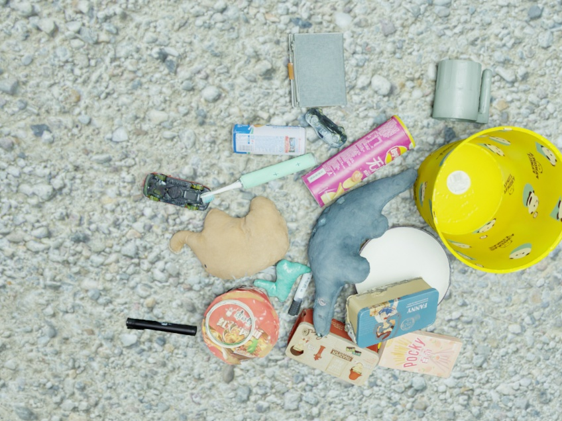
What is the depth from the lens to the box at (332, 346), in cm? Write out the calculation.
Edge pixels: (291, 328), (376, 366)
Actual span across the view ≈ 18.0 cm
Span in pixels = √((376 − 291)² + (366 − 328)²) = 93 px
Focal length ≈ 610 px
Distance = focal length × actual span / span in pixels = 610 × 18.0 / 93 = 118.1 cm
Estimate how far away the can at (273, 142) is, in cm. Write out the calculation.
Edge pixels: (232, 138), (305, 141)
Actual span across the view ≈ 13.3 cm
Span in pixels = √((305 − 232)² + (141 − 138)²) = 73 px
Distance = focal length × actual span / span in pixels = 610 × 13.3 / 73 = 111.1 cm
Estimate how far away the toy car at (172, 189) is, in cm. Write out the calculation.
Edge pixels: (143, 185), (209, 202)
Actual span across the view ≈ 12.5 cm
Span in pixels = √((209 − 143)² + (202 − 185)²) = 68 px
Distance = focal length × actual span / span in pixels = 610 × 12.5 / 68 = 112.1 cm
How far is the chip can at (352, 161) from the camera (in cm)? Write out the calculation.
Edge pixels: (310, 193), (408, 129)
Actual span across the view ≈ 21.6 cm
Span in pixels = √((408 − 310)² + (193 − 129)²) = 117 px
Distance = focal length × actual span / span in pixels = 610 × 21.6 / 117 = 112.6 cm
